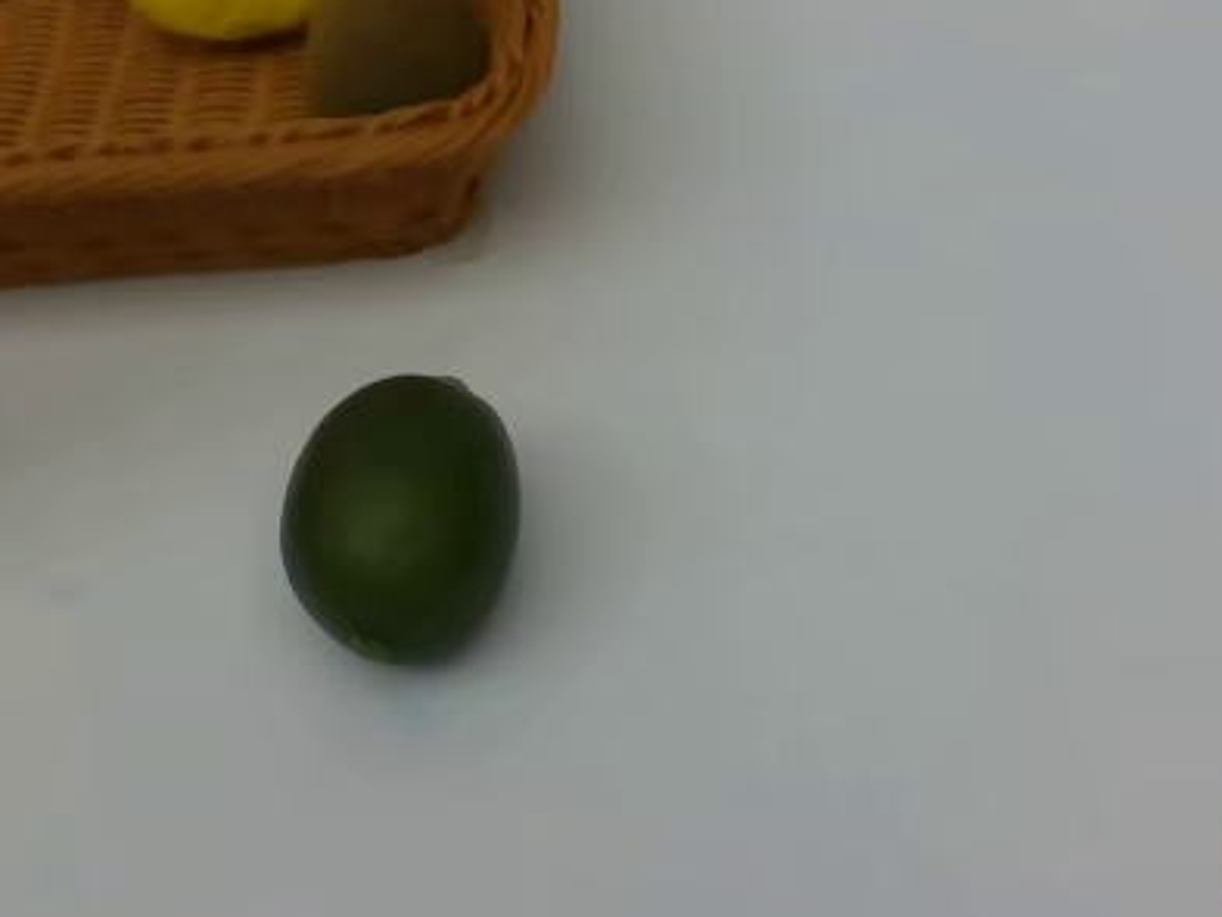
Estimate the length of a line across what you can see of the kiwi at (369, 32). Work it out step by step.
Real span: about 5.2 cm
Opposite edges: (305, 37), (485, 25)
Span in the image = sqrt((485 - 305)^2 + (37 - 25)^2) = 180 px
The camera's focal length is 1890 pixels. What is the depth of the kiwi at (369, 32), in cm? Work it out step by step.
Depth = focal length * real span / span in the image = 1890 * 5.2 / 180 = 54.6 cm
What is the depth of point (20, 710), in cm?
46.5
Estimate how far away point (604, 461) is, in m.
0.50
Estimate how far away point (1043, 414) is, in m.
0.49
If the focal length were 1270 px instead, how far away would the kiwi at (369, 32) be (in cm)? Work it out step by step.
Depth = focal length * real span / span in the image = 1270 * 5.2 / 180 = 36.7 cm
